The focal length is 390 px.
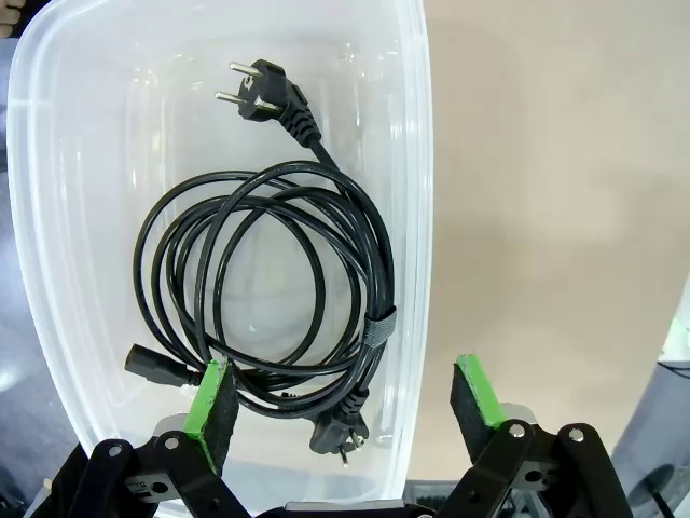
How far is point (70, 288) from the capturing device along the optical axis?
20.1 centimetres

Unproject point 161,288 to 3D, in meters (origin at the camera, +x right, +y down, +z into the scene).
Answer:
(-0.136, 0.017, 0.271)

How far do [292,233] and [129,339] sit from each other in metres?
0.15

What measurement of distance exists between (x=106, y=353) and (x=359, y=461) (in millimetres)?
242

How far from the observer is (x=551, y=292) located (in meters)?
0.28

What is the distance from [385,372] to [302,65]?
237 millimetres

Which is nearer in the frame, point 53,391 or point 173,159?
point 173,159

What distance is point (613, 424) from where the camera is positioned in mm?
324

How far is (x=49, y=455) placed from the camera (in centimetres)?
164.4

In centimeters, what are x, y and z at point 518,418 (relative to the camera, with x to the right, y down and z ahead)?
(5.0, 4.4, 10.0)

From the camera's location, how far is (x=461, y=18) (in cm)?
22.4

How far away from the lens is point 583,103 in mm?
236

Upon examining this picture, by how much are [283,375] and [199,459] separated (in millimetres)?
188

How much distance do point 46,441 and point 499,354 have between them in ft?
8.00

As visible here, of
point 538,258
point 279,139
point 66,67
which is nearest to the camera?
point 66,67

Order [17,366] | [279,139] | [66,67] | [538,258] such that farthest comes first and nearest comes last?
1. [17,366]
2. [538,258]
3. [279,139]
4. [66,67]

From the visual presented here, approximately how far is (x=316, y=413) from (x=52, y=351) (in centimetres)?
17.2

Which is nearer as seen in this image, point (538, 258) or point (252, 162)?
point (252, 162)

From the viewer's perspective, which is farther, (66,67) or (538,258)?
(538,258)

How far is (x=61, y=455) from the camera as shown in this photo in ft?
5.35

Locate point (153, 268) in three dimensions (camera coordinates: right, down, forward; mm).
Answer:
(-134, 1, 254)

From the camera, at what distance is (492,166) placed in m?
0.26

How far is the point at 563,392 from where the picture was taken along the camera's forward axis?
1.017 feet
